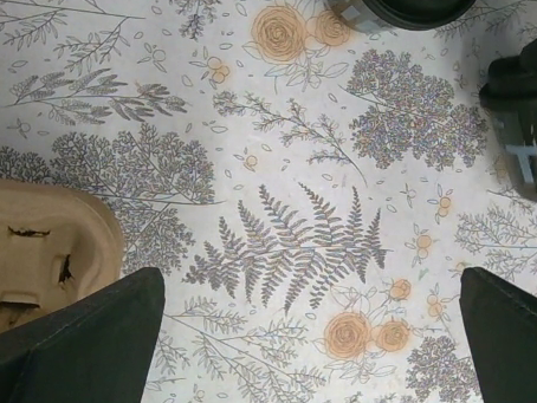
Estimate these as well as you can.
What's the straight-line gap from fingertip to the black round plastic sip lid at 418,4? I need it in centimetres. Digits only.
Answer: 19.8
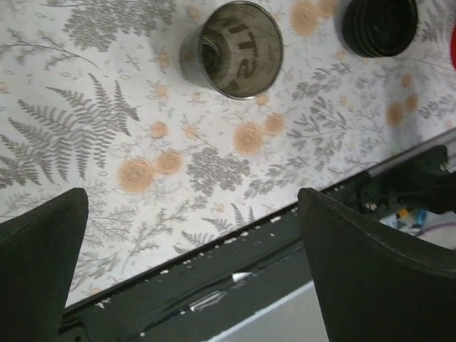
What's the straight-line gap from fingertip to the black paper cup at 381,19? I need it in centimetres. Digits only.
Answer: 43.3
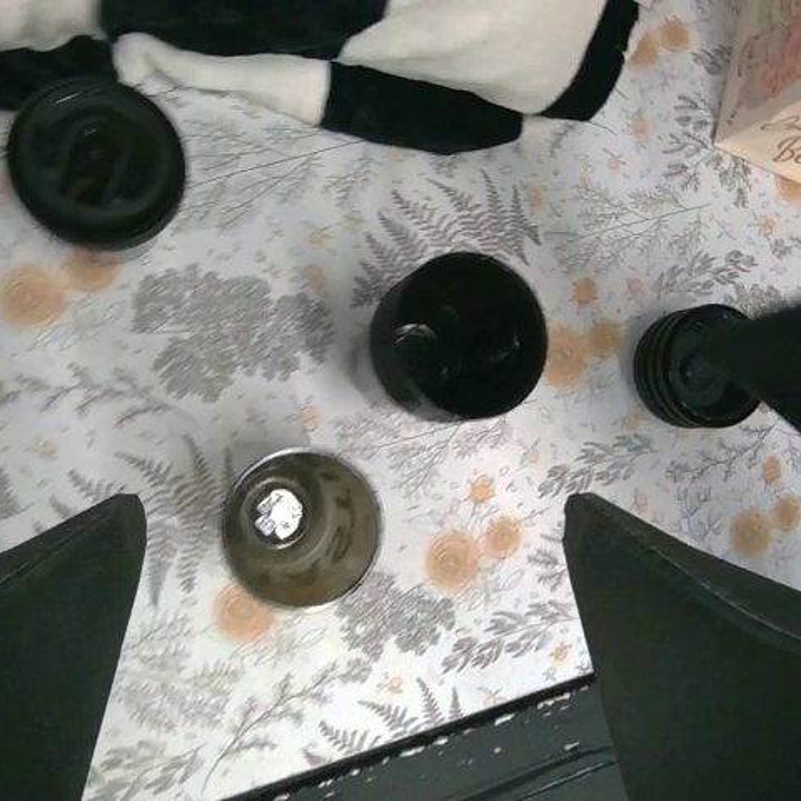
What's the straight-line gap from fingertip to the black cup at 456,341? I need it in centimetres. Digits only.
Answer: 28.8
